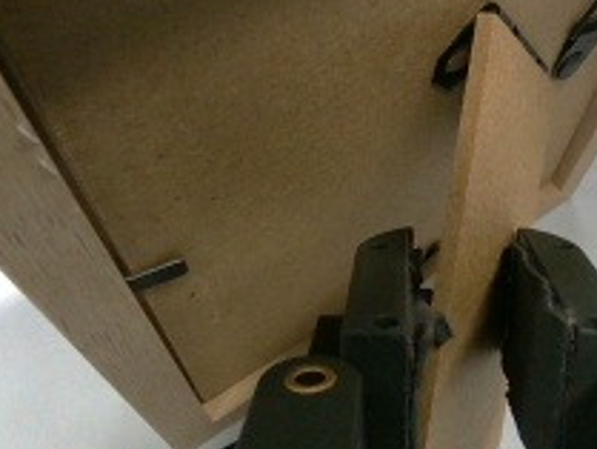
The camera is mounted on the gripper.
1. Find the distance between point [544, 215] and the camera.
It's 0.163 m away.
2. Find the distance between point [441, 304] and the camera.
It's 0.077 m away.
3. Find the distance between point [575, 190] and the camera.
It's 0.167 m away.
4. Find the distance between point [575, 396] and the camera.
It's 0.062 m away.
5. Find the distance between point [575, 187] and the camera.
It's 0.165 m away.
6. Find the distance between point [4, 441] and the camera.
It's 0.140 m away.
